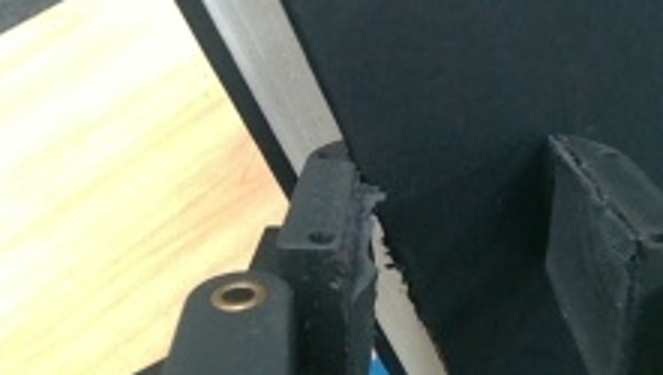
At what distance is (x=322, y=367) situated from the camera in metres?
0.076

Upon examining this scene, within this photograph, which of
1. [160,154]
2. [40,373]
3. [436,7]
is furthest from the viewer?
[160,154]

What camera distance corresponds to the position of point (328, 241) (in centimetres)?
7.5

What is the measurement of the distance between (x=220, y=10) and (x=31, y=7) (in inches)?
54.04

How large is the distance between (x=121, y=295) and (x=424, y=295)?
0.709 ft

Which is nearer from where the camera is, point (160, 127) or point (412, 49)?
point (412, 49)

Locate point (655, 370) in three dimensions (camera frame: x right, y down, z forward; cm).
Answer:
(3.5, 2.0, 6.8)

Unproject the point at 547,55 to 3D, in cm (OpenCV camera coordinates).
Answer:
(3.3, -2.0, 9.6)

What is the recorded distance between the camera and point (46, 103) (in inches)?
13.96

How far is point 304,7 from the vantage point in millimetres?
86

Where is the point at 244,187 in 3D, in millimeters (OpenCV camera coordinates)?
(-40, -1, 310)

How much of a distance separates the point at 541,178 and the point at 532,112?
1.1 cm

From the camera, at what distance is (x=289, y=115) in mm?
100

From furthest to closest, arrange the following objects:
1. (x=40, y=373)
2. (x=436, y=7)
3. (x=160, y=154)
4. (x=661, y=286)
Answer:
1. (x=160, y=154)
2. (x=40, y=373)
3. (x=436, y=7)
4. (x=661, y=286)

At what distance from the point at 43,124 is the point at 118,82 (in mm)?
43

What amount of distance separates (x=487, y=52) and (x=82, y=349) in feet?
0.772

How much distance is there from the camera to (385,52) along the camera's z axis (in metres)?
0.090

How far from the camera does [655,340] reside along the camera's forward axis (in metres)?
0.067

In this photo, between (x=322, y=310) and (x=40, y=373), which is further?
(x=40, y=373)

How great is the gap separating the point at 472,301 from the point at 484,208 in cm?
1.5

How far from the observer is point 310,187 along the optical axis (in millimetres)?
86

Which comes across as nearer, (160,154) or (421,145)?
(421,145)

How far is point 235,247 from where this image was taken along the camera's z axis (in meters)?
0.293
